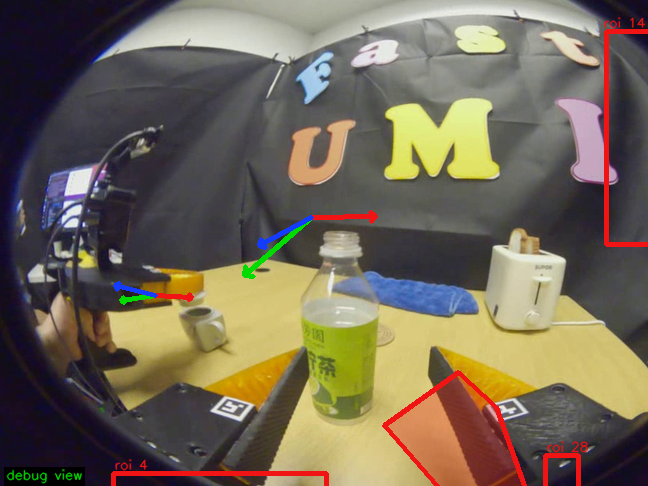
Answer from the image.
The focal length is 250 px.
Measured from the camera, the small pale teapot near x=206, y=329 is 31.2 cm away.
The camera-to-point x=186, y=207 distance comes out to 102.6 cm.
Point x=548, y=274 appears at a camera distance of 26.3 cm.
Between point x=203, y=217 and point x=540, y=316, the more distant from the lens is point x=203, y=217.
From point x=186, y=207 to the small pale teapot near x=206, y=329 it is 93.2 cm.
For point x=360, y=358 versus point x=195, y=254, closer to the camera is point x=360, y=358.
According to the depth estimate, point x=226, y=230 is 118.1 cm from the camera.
